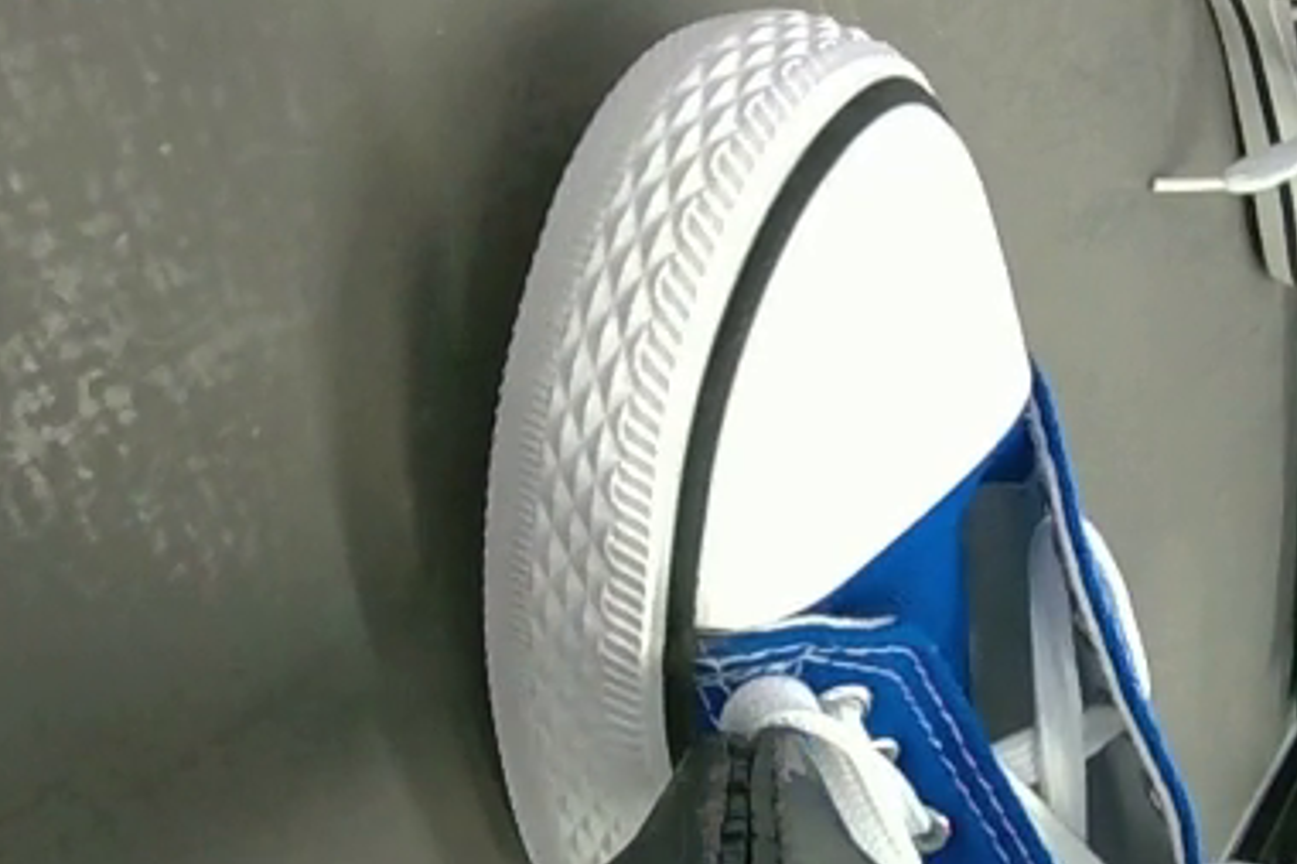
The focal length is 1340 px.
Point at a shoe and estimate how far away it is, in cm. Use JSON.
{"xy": [786, 507], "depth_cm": 14.6}
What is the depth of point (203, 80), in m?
0.120
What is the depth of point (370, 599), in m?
0.149
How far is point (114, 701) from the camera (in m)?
0.126
